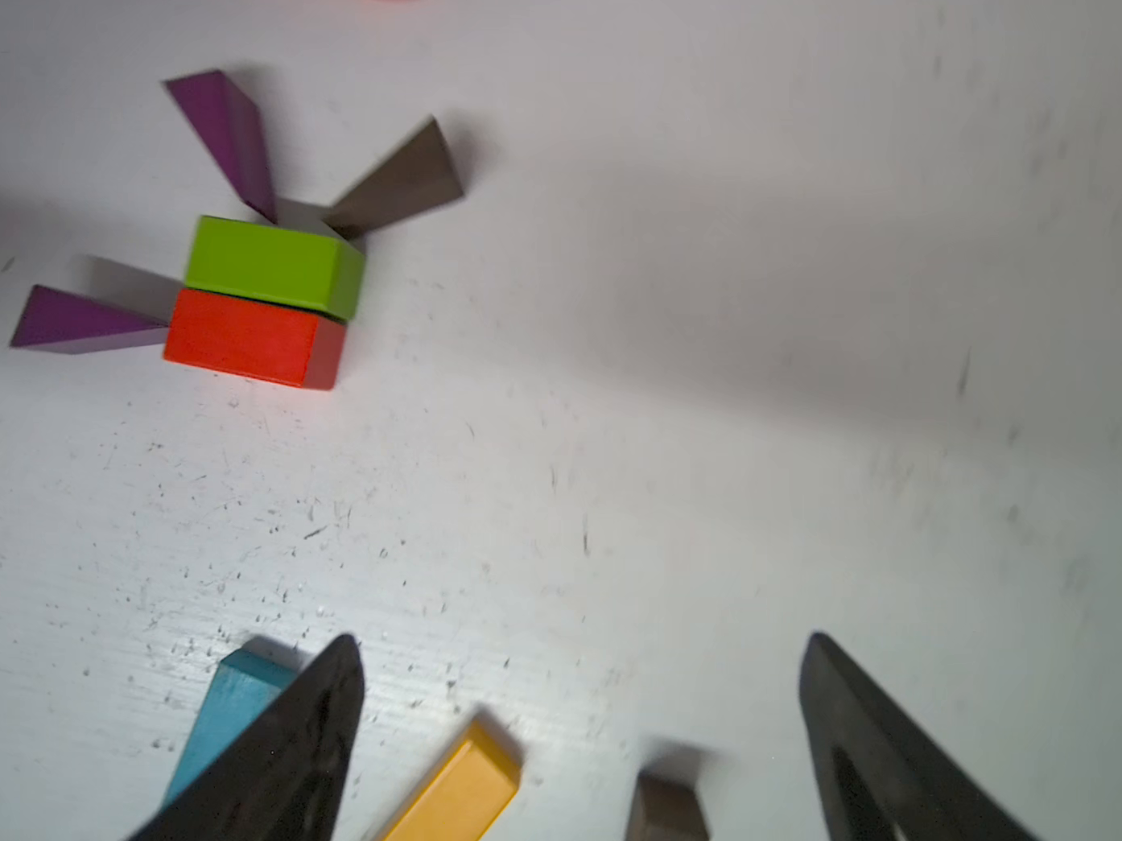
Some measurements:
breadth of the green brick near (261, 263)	1 inch
